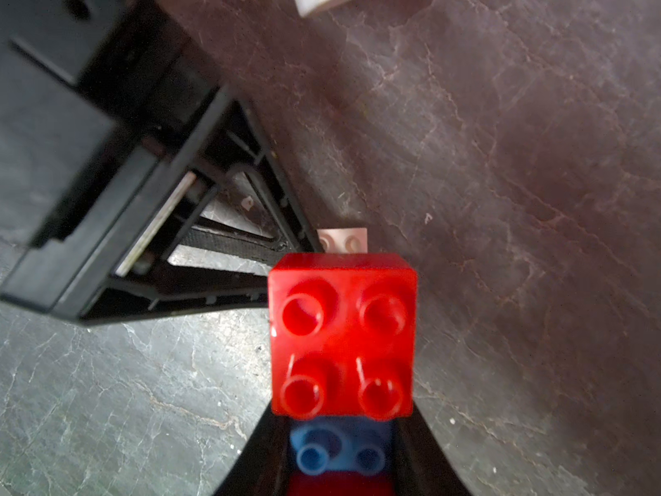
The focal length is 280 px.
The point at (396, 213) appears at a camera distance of 0.16 m.
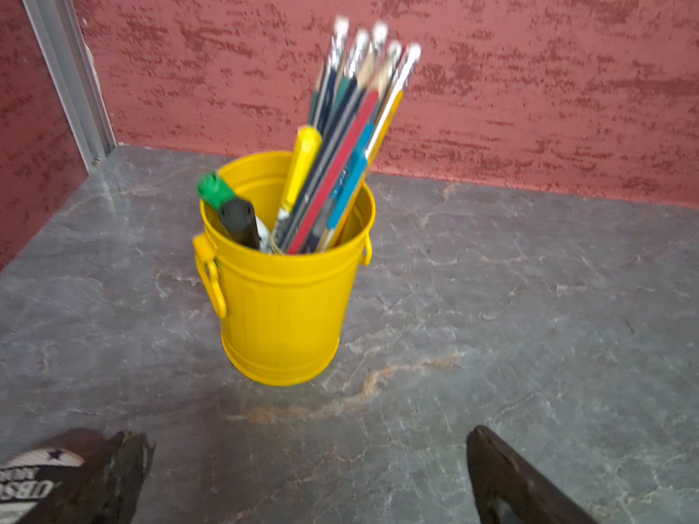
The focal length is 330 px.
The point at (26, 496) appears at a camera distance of 0.13 m.
